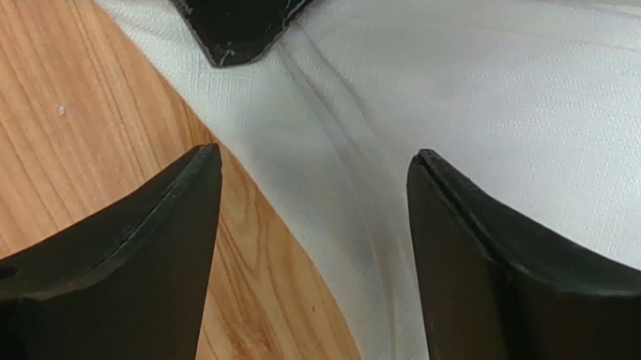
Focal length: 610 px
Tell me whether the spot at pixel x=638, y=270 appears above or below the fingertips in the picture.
Below
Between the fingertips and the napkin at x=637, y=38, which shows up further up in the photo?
The napkin at x=637, y=38
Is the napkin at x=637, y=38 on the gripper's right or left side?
Right
